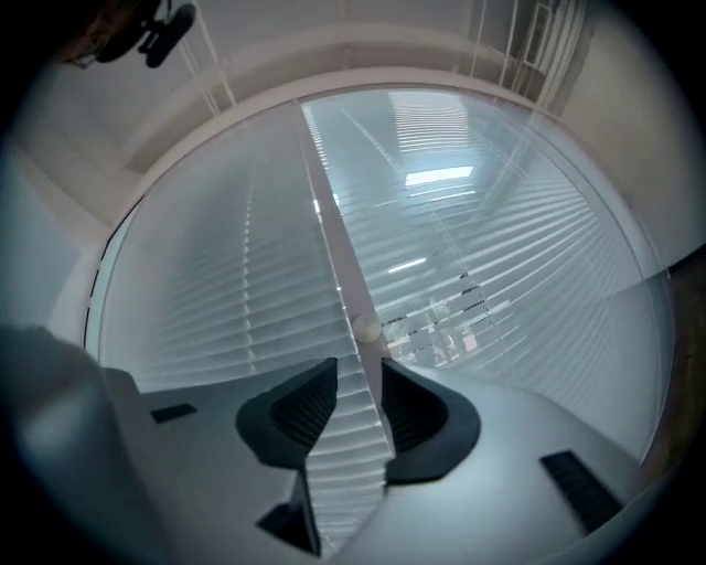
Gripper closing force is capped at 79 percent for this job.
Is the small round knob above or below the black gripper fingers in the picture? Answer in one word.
Above
If I'm looking through this camera, how far away is the surface at (x=402, y=181) in inches? No need to be exact.
12 inches
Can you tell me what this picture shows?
A fisheye view shows a gripper with two black fingers in front of a window or glass door with horizontal slatted blinds and a small pale round knob on its frame.
Verify: the surface at (x=253, y=375) has smaller depth from the camera than the surface at (x=373, y=352).
No
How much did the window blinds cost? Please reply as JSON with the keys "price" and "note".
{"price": null, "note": "The price can't be told from the photo."}
How far away does the surface at (x=323, y=311) sit from the point where this was shot in inches? No need to be exact.
9 inches
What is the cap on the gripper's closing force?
The closing force is capped at 79 percent.
Relative to the camera, is the surface at (x=303, y=216) farther off than the knob at (x=366, y=328)?
Yes
